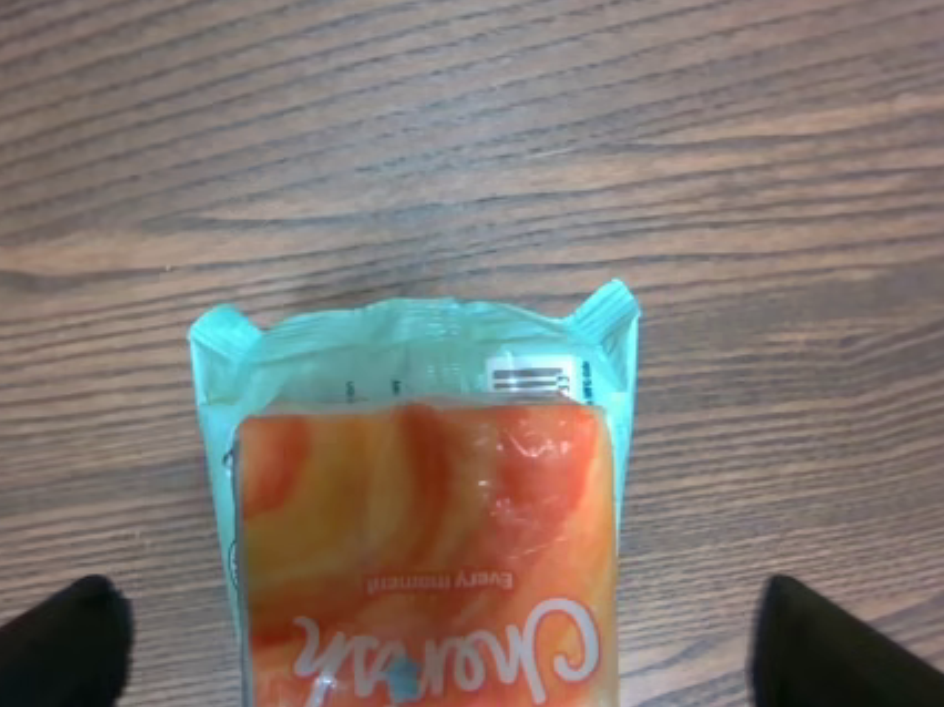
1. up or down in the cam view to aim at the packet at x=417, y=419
up
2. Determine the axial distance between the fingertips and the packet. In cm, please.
1.5
